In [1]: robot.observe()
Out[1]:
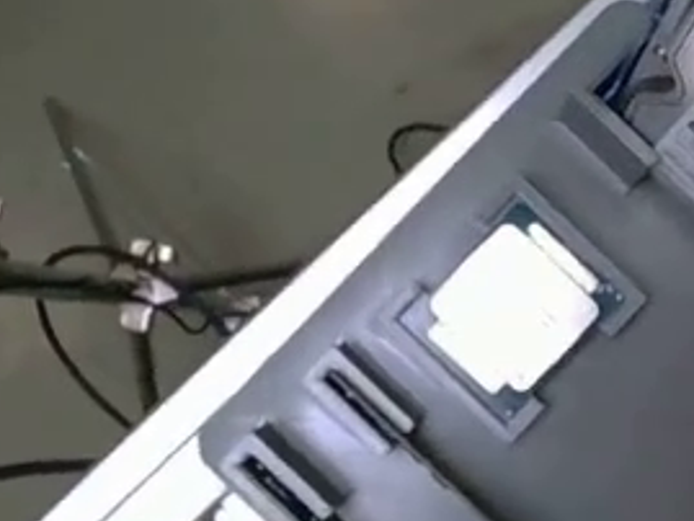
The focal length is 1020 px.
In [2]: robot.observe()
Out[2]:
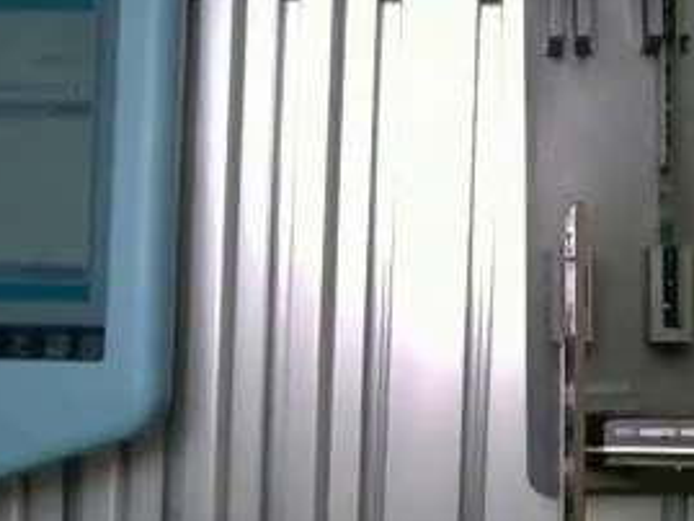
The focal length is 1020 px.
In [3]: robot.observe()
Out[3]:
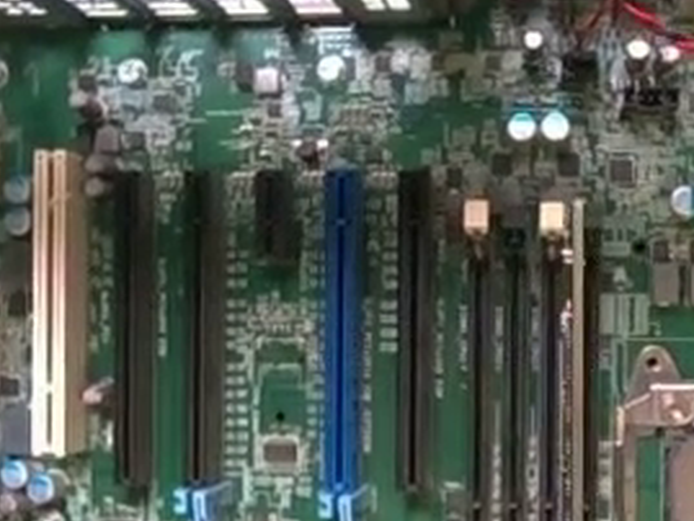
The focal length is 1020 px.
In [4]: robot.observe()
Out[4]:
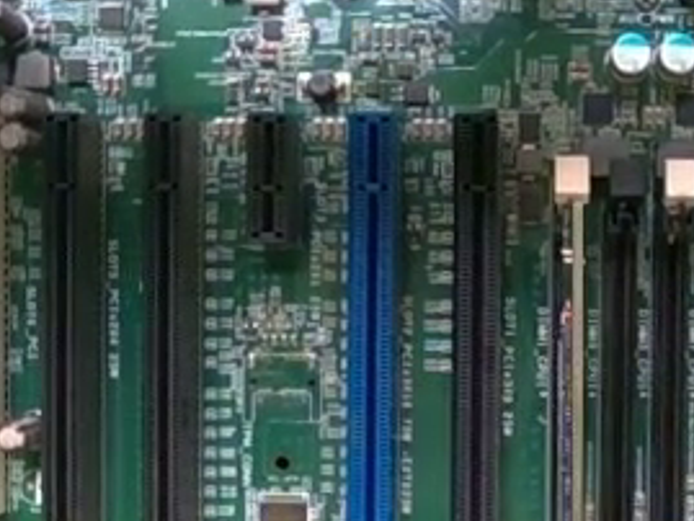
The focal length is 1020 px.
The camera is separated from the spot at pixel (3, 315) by 0.2 meters.
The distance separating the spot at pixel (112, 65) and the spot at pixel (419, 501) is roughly 0.1 meters.
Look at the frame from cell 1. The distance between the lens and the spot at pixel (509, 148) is 0.3 meters.
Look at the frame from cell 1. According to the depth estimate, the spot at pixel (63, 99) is 1.3 meters from the camera.
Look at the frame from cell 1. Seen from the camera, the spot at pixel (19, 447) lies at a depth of 1.2 meters.
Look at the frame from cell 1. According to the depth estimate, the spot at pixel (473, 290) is 0.3 meters from the camera.
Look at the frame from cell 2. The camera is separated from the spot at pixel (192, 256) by 0.4 meters.
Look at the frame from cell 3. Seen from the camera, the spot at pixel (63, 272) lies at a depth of 0.3 meters.
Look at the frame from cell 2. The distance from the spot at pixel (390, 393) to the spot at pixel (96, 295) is 0.1 meters.
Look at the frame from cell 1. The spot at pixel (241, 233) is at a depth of 1.2 meters.
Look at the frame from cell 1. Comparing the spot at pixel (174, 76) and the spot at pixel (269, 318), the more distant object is the spot at pixel (174, 76).
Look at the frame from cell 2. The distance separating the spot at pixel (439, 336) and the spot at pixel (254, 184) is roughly 0.1 meters.
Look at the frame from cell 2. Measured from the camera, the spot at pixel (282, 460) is 0.4 meters away.
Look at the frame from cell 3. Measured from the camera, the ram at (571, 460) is 0.3 meters away.
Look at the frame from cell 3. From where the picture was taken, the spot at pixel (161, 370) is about 0.3 meters away.
